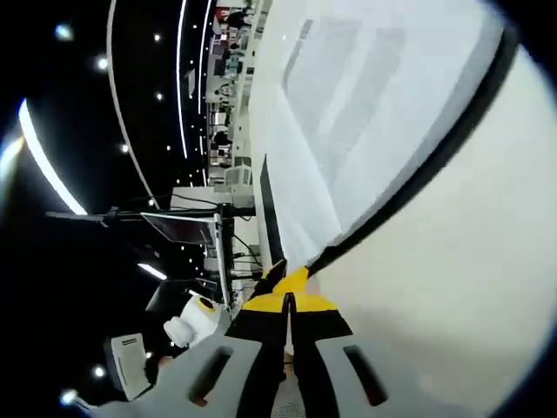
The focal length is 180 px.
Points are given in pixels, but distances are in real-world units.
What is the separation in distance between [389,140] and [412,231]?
52mm

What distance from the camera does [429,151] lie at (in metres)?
0.065

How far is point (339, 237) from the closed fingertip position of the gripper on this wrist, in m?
0.061

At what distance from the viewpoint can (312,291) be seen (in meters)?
0.212

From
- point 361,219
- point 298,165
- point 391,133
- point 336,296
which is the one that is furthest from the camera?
point 298,165

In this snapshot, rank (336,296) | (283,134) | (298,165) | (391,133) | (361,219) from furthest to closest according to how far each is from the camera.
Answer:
(283,134) → (298,165) → (336,296) → (361,219) → (391,133)

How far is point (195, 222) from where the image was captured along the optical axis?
1.621 feet

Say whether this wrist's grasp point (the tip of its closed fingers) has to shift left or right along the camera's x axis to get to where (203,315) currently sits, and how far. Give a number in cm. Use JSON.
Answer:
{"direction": "left", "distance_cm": 10.4}

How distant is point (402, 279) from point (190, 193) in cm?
500.5

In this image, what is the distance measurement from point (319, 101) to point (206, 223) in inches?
18.04

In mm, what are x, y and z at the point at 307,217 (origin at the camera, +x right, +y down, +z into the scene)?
(25, 5, 207)

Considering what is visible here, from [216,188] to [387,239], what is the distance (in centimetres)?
392.7

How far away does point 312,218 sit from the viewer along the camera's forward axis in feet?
0.639

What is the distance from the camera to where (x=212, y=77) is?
4539 millimetres

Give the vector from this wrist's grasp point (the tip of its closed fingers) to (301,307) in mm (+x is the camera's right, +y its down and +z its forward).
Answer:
(4, -14, -41)

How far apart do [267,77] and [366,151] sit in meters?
0.508

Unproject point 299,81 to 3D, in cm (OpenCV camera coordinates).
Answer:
(1.8, -17.2, 19.5)

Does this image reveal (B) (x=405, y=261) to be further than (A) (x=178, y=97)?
No

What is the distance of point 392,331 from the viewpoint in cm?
9.0

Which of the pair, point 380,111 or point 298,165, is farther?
point 298,165

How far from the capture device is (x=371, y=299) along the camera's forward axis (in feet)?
0.379

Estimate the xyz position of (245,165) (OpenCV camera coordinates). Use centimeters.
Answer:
(-68.2, -80.7, 301.1)

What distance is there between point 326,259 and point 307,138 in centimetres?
13.0

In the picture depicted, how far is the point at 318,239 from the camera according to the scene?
0.183m

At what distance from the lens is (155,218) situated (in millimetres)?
460

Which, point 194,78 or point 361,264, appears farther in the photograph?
point 194,78

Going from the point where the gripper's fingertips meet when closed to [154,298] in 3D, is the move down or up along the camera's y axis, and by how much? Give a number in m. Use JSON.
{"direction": "down", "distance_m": 0.702}
